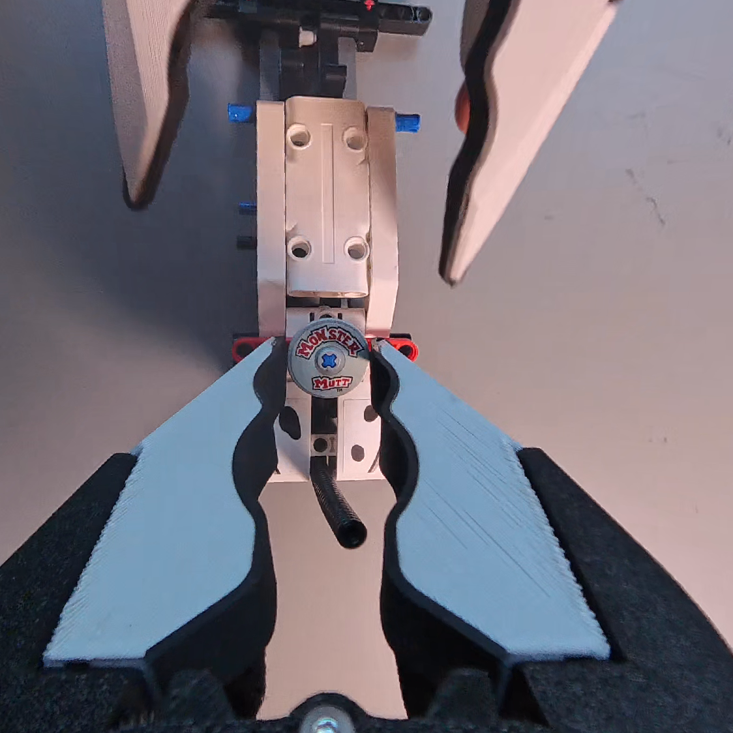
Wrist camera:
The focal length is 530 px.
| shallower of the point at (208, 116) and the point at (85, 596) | The point at (85, 596). |
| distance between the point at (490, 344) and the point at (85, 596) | 8 inches. |
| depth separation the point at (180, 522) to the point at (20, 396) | 5 inches. |
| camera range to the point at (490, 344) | 10 inches. |
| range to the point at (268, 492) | 9 inches. |
